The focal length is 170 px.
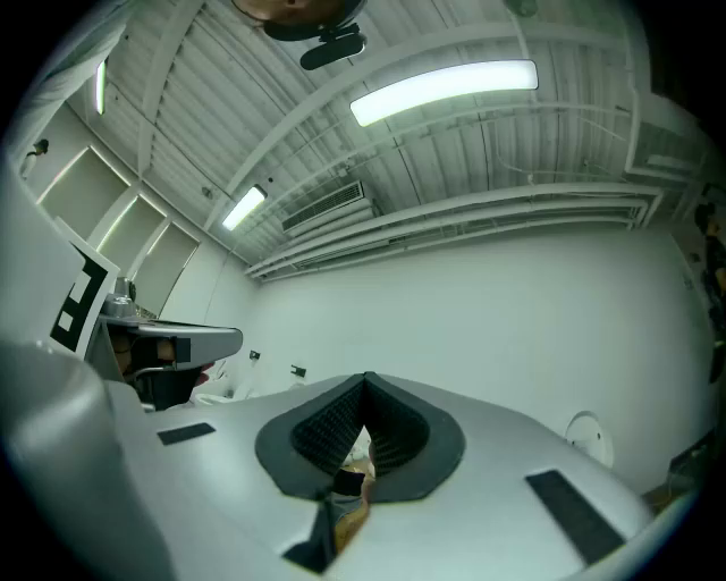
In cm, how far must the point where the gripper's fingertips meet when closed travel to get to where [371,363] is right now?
144.0

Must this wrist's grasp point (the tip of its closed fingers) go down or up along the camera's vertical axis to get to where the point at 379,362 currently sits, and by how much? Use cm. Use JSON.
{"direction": "down", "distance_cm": 56.5}

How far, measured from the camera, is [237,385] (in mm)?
2225

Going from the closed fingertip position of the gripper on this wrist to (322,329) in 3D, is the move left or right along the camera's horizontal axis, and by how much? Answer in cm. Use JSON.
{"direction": "left", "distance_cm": 46.0}

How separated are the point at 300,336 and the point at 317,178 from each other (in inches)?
73.48

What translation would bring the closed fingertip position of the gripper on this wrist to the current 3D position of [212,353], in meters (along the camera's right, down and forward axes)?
(-0.117, -0.001, 0.003)

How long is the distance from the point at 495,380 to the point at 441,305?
2.277 feet

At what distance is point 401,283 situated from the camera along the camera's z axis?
5.518 feet

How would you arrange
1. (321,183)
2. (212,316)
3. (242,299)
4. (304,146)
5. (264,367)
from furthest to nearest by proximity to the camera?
(242,299) → (212,316) → (264,367) → (321,183) → (304,146)

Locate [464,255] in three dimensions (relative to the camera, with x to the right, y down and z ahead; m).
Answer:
(0.944, -0.319, 1.450)

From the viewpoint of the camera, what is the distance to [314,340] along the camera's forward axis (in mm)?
1888

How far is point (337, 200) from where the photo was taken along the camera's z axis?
1.627 metres

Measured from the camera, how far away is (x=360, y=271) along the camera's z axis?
2080 mm

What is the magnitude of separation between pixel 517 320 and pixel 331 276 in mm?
2094

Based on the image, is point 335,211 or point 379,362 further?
point 335,211

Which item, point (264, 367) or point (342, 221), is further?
point (264, 367)

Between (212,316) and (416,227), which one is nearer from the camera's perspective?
(416,227)

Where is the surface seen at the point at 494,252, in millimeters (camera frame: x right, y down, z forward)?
(1171, -337, 1302)

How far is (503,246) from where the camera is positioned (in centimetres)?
127.7

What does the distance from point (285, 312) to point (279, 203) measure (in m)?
1.576

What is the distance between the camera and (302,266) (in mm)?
2737

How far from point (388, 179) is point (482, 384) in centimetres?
192.8

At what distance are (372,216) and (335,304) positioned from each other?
108.0 cm

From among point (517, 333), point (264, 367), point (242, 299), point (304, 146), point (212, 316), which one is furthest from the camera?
point (242, 299)

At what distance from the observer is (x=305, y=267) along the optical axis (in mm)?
2725

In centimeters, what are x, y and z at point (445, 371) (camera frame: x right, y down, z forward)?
(58.9, 58.8, 109.7)

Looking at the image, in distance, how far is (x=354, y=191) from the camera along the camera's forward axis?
1.501 metres
